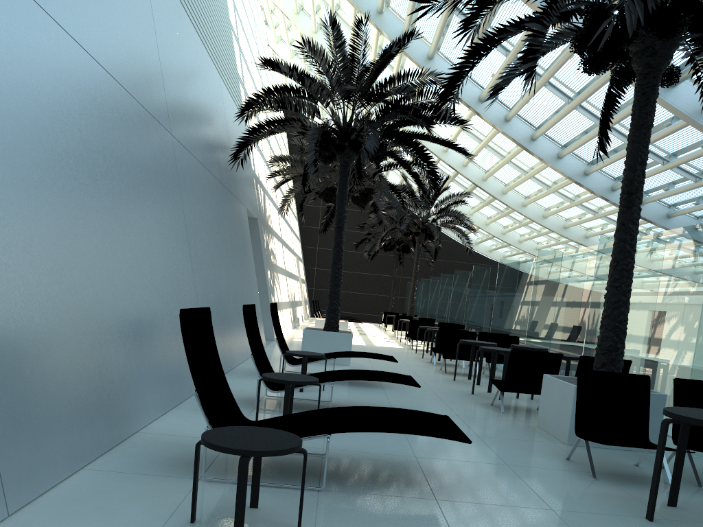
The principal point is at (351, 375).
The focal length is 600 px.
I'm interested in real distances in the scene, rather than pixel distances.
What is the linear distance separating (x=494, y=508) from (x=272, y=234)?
1647 centimetres

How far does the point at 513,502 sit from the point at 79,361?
3.25 meters

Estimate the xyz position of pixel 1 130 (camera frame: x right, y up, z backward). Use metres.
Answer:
(-2.11, 1.47, -3.59)

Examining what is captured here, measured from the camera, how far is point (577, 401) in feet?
18.5

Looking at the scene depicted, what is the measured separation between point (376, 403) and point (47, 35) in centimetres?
518

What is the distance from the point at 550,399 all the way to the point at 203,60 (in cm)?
862

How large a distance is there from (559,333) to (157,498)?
9.59 metres

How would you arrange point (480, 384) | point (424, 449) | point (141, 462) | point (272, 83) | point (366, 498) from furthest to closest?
point (272, 83), point (480, 384), point (424, 449), point (141, 462), point (366, 498)

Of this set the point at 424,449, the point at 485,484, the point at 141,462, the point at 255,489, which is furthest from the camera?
the point at 424,449

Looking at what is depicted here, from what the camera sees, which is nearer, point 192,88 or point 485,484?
point 485,484

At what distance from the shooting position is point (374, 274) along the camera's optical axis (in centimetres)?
3668

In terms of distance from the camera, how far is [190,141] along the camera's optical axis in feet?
28.9

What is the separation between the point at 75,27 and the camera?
4.97m

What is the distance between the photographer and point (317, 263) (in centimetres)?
3654

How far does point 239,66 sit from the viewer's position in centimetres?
1606

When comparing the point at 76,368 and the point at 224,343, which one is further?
the point at 224,343

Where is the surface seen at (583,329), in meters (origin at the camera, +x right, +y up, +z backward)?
(4.05, 0.79, -10.47)

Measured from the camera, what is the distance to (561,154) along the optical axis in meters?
17.6

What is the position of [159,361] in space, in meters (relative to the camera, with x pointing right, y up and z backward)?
(-1.95, 0.13, -6.07)

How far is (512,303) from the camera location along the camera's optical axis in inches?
579

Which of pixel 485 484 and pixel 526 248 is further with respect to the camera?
pixel 526 248

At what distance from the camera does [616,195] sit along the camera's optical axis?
59.1 ft

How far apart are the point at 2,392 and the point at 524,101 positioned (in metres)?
16.1
